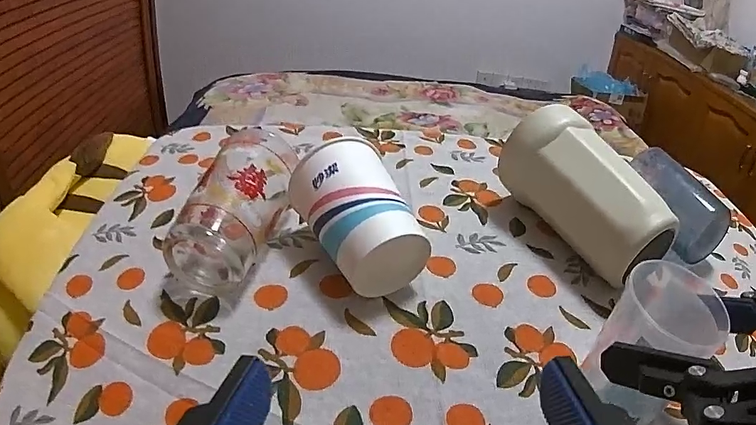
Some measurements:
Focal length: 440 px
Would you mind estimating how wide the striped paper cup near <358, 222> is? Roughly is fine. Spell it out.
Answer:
Two inches.
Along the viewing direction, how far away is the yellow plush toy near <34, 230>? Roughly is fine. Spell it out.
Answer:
Fourteen inches.
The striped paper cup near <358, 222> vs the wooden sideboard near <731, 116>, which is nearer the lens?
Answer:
The striped paper cup.
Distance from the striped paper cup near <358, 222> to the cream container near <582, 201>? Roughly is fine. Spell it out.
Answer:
Six inches.
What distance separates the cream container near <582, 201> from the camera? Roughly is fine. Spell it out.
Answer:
Eleven inches.
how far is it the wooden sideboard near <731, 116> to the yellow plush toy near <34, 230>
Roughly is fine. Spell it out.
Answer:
Seventy-eight inches.
